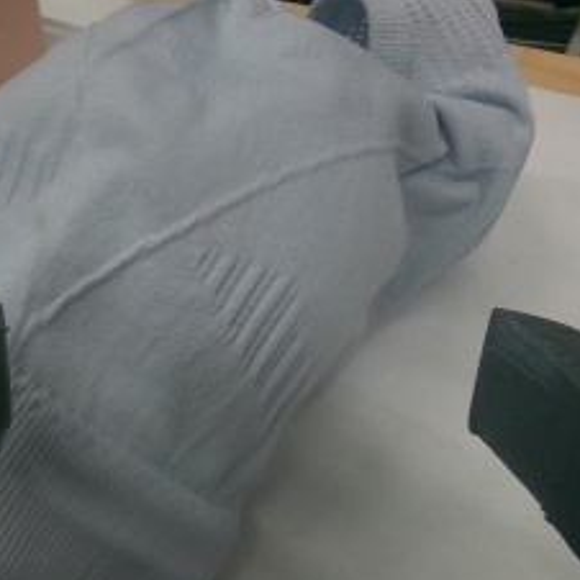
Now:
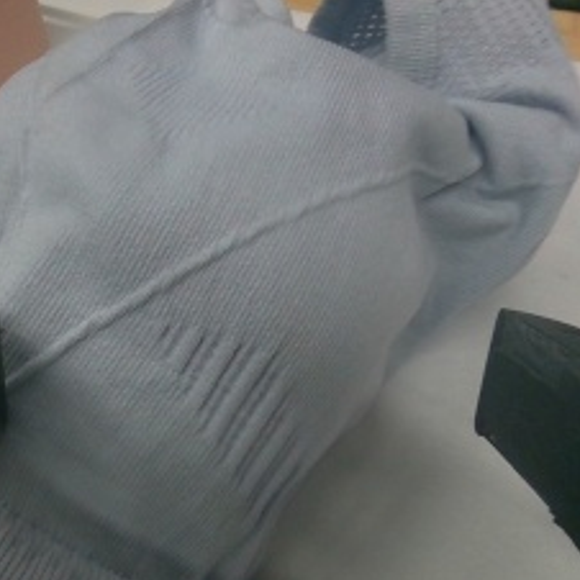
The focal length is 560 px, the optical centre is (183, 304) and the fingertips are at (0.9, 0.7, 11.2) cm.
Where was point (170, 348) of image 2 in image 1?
[207, 271]
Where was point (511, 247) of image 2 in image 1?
[471, 223]
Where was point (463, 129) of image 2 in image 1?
[434, 118]
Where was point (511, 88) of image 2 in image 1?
[471, 88]
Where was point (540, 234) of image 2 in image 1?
[495, 211]
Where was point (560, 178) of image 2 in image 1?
[511, 162]
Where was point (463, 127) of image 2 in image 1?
[434, 116]
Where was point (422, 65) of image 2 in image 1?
[398, 66]
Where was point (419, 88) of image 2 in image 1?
[403, 78]
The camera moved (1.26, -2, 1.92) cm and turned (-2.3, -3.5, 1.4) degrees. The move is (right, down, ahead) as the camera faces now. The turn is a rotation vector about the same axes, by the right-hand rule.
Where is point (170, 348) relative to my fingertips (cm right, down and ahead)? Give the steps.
Same point in image 1: (207, 271)
Lens distortion: small
With the camera's turn undone = (207, 271) rotated by (2.3, 3.5, -1.4) degrees = (240, 247)
Parallax in y = 247 - 348 = -101 px
Pixels from centre = 247 - 304 = -57 px
Depth = (focal length × move down - pixels from centre × move ahead) / parallax = (560 × (-2) - (-57) × 1.92) / (-101) = (-1120 - (-109.44)) / (-101) = -1010.56 / (-101) = 10.0 cm
Right of the camera = (x - centre x) × depth / focal length = (170 - 183) × 10.0 / 560 = -0.2 cm
Down from the camera = (y - centre y) × depth / focal length = (348 - 304) × 10.0 / 560 = 0.8 cm
From the fingertips = (right, down, depth) - fingertips = (-0.2, 0.8, 10.0) - (0.9, 0.7, 11.2) = (-1.1, 0.1, -1.2) cm
If I closed now, would that point be between the fingertips? yes
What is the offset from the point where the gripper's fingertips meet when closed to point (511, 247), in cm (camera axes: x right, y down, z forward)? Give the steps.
Same point in image 1: (471, 223)
Lens distortion: small
With the camera's turn undone = (471, 223) rotated by (2.3, 3.5, -1.4) degrees = (516, 189)
Parallax in y = 189 - 247 = -58 px
Pixels from centre = 189 - 304 = -115 px
Depth = (focal length × move down - pixels from centre × move ahead) / parallax = (560 × (-2) - (-115) × 1.92) / (-58) = (-1120 - (-220.8)) / (-58) = -899.2 / (-58) = 15.5 cm
Right of the camera = (x - centre x) × depth / focal length = (511 - 183) × 15.5 / 560 = 9.1 cm
Down from the camera = (y - centre y) × depth / focal length = (247 - 304) × 15.5 / 560 = -1.6 cm
From the fingertips = (right, down, depth) - fingertips = (9.1, -1.6, 15.5) - (0.9, 0.7, 11.2) = (8.2, -2.3, 4.3) cm
If I closed now, would that point be between the fingertips? no
